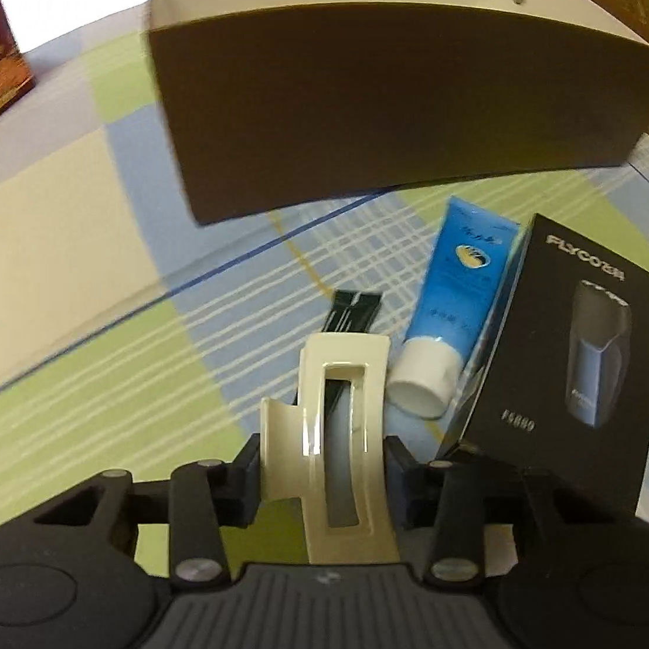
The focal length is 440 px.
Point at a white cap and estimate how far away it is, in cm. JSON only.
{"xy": [425, 376], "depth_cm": 16.1}
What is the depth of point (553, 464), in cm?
12.9
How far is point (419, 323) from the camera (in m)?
0.177
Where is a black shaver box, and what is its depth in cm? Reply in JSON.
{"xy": [571, 362], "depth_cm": 14.6}
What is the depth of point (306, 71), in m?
0.147
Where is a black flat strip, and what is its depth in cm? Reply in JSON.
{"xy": [351, 309], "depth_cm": 19.9}
